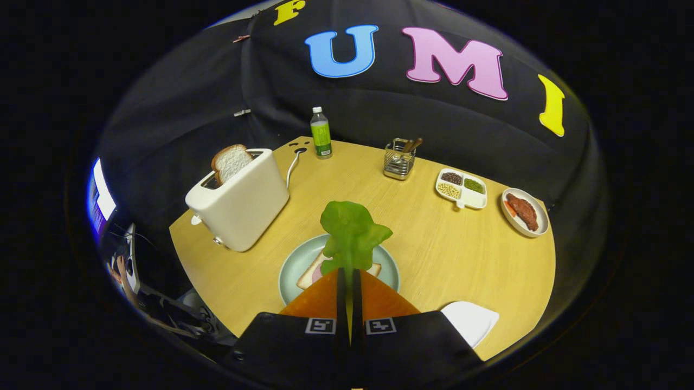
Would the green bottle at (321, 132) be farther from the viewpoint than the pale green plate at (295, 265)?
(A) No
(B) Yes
B
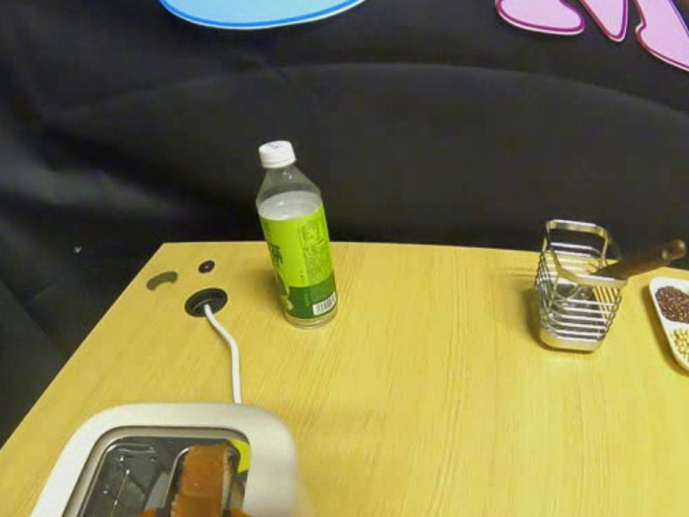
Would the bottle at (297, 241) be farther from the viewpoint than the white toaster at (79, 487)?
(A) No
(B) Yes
B
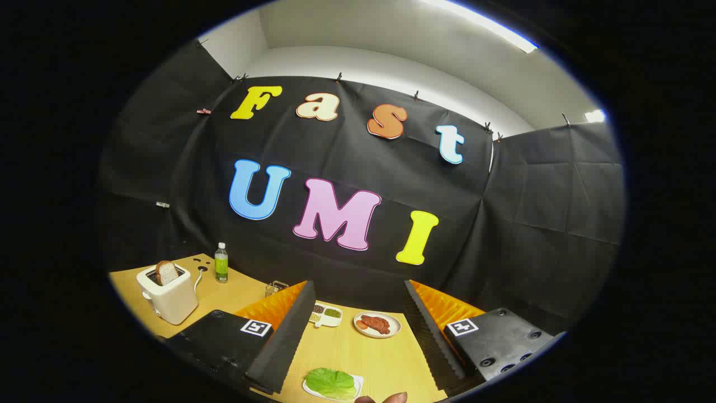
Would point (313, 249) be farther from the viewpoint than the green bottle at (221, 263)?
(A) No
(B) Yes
B
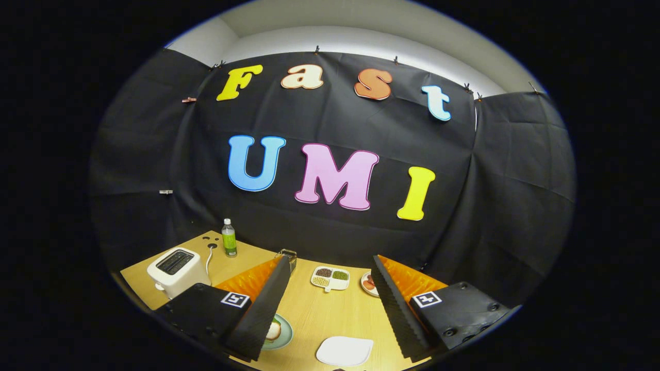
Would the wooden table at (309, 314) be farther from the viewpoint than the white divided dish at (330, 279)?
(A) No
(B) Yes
A
